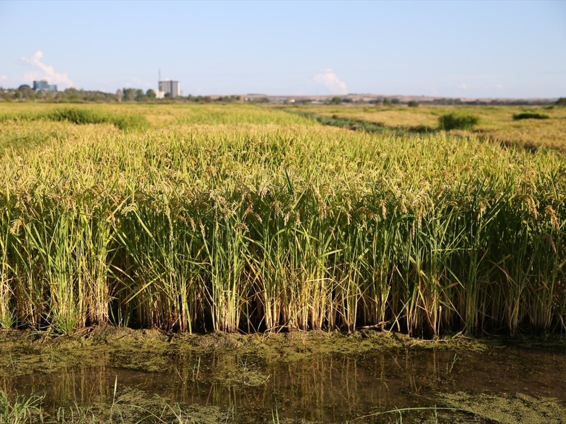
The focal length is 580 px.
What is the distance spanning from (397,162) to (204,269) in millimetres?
3405

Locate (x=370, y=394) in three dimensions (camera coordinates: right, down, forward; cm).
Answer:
(46, 95, 301)

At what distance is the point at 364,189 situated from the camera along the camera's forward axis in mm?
3851

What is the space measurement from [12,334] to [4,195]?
3.02 ft

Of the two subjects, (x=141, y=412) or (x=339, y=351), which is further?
(x=339, y=351)

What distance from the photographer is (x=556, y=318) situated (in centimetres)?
406

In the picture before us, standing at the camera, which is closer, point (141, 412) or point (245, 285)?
point (141, 412)

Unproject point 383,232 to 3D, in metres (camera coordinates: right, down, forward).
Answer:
(0.65, 0.13, 3.78)

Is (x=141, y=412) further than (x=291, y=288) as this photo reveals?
No

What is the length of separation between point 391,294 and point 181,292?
1.47 m

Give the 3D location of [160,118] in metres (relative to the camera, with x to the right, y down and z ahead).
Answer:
(-5.38, -4.13, 25.41)

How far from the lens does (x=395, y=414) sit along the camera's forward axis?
9.21ft

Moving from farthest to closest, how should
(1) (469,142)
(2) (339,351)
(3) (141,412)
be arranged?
(1) (469,142), (2) (339,351), (3) (141,412)

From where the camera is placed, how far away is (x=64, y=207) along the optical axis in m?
3.64

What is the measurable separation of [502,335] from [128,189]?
2.74 metres

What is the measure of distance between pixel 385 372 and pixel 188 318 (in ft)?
4.22

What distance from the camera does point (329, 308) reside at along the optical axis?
12.9 feet

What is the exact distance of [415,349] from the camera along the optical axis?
3.67m

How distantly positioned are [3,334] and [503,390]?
10.1 feet

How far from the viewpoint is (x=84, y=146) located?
285 inches

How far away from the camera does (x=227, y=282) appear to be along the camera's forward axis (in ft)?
12.2

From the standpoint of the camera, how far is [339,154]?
6668mm

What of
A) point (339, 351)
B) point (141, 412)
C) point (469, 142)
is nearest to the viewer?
point (141, 412)
